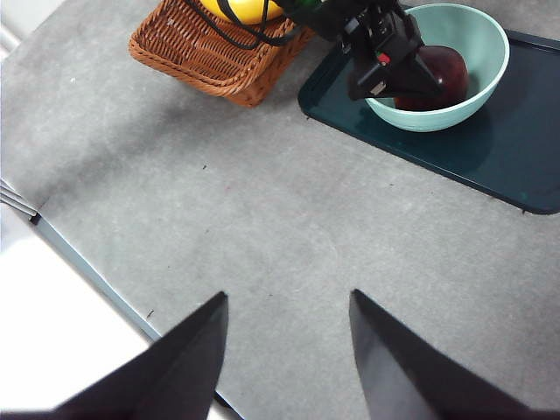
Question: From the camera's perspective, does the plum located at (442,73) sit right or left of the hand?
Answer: right

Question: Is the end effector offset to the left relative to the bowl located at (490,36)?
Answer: Yes

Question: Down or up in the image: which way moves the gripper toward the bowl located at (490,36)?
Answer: up

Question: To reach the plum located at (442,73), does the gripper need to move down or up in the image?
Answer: up

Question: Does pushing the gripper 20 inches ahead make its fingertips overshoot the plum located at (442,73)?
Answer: Yes

